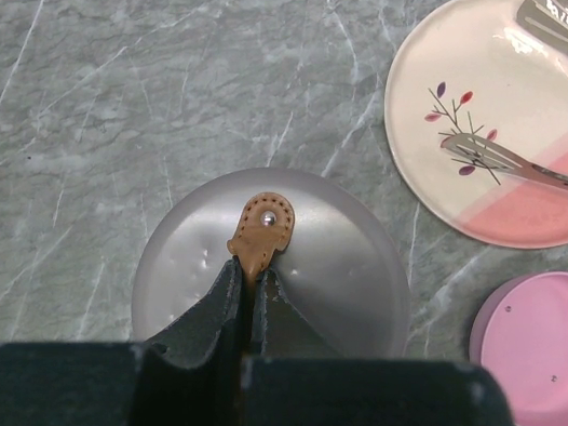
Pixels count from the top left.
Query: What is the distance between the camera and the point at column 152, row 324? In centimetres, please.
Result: 15.5
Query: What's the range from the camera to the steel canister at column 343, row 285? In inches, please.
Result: 6.1
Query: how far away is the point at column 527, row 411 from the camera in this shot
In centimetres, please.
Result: 30.6
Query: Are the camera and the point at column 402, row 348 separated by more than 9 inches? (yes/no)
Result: no
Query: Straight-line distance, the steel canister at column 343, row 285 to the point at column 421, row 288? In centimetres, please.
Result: 19.3
